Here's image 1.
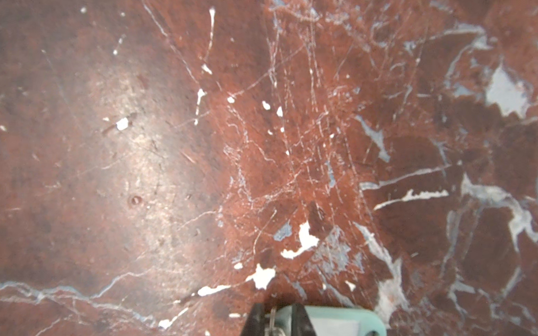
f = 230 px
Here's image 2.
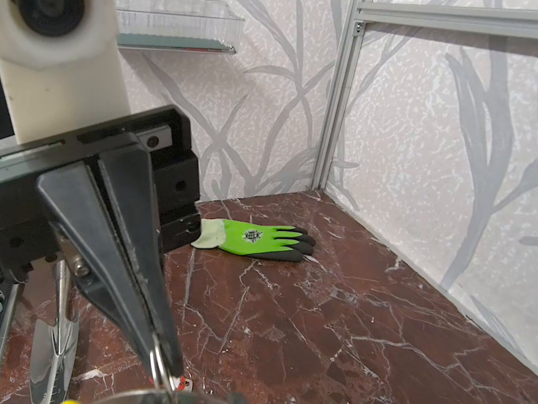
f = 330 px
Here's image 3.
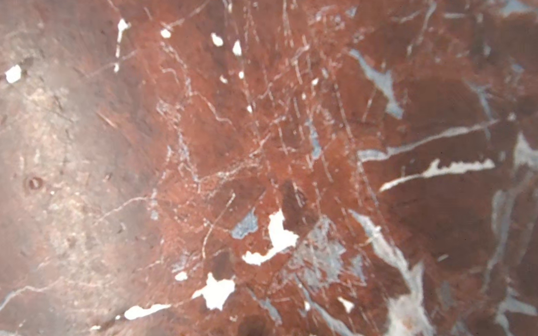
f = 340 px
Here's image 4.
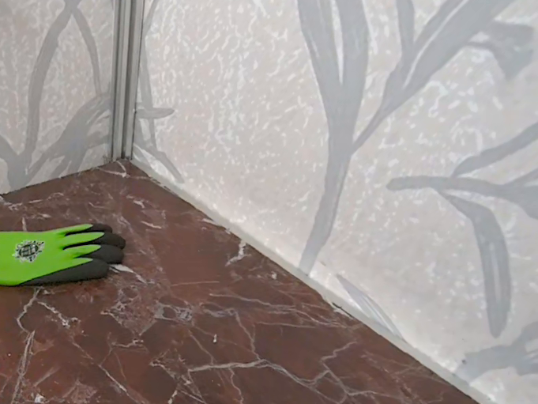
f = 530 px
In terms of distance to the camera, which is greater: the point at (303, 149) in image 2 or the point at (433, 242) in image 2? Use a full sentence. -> As for the point at (303, 149) in image 2 and the point at (433, 242) in image 2, the farther away is the point at (303, 149) in image 2.
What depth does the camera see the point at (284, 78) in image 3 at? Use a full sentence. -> Relative to the camera, the point at (284, 78) in image 3 sits at a depth of 0.100 meters.
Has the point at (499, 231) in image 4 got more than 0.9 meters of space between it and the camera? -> No
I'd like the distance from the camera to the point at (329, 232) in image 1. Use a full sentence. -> From where the picture was taken, the point at (329, 232) in image 1 is about 0.098 meters away.
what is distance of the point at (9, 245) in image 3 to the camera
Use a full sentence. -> The depth at the point at (9, 245) in image 3 is 0.092 meters.
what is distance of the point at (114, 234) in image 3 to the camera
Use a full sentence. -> The depth of the point at (114, 234) in image 3 is 0.095 meters.
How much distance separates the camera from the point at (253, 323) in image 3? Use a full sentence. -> The camera sees the point at (253, 323) in image 3 at a depth of 0.099 meters.
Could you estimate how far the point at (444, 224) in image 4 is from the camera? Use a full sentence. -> The point at (444, 224) in image 4 sits 0.635 meters from the camera.
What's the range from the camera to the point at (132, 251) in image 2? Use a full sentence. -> The camera is separated from the point at (132, 251) in image 2 by 0.109 meters.
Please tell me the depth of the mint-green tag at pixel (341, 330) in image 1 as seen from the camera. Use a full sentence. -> The camera sees the mint-green tag at pixel (341, 330) in image 1 at a depth of 0.096 meters.
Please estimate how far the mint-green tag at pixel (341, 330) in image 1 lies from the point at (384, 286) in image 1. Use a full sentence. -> The straight-line distance between the mint-green tag at pixel (341, 330) in image 1 and the point at (384, 286) in image 1 is 0.025 meters.
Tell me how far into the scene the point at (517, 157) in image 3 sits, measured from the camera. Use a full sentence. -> From the lens, the point at (517, 157) in image 3 is about 0.106 meters away.
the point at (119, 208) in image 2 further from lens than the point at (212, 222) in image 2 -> No
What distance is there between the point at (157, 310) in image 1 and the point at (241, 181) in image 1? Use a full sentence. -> The estimated distance from the point at (241, 181) in image 1 to the point at (157, 310) in image 1 is 0.064 meters.
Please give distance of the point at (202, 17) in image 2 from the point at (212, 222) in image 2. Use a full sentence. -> The straight-line distance between the point at (202, 17) in image 2 and the point at (212, 222) in image 2 is 0.368 meters.
